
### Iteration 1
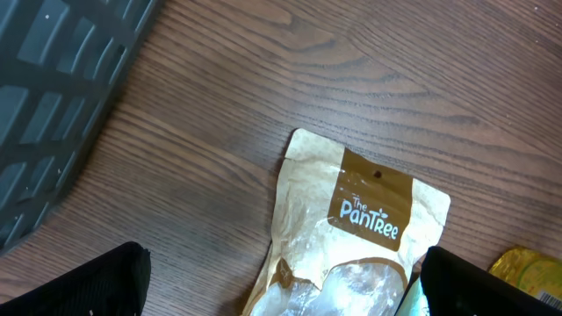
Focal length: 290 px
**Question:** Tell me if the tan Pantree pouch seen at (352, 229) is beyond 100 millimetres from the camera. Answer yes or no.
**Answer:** Yes

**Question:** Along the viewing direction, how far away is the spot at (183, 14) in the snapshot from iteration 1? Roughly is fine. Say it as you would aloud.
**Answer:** Two hundred twenty millimetres


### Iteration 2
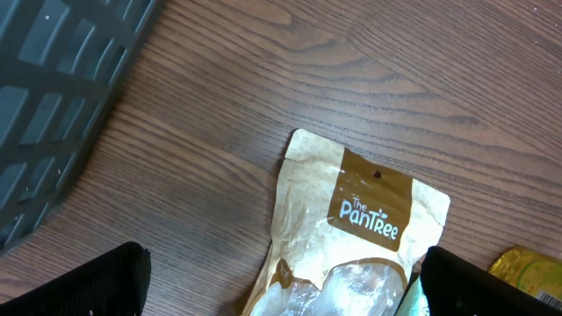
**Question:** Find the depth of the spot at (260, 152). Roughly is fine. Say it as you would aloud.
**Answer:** Two hundred thirty-five millimetres

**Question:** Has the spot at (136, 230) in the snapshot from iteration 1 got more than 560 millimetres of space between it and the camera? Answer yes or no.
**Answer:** No

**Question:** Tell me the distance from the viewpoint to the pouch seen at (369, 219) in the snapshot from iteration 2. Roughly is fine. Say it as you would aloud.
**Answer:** Two hundred sixteen millimetres

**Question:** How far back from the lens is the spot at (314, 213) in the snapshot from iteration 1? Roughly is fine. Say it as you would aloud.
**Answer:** Two hundred eight millimetres

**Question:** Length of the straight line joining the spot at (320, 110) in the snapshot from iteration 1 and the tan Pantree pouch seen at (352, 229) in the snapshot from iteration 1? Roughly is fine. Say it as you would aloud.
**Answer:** Ninety-eight millimetres

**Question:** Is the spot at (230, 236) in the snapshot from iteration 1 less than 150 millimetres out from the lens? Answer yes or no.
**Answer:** No

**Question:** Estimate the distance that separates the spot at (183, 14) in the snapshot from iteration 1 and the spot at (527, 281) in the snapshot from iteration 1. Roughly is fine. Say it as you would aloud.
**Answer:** Three hundred fifty-seven millimetres

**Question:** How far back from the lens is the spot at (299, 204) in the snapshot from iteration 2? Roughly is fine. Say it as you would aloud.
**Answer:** Two hundred ten millimetres

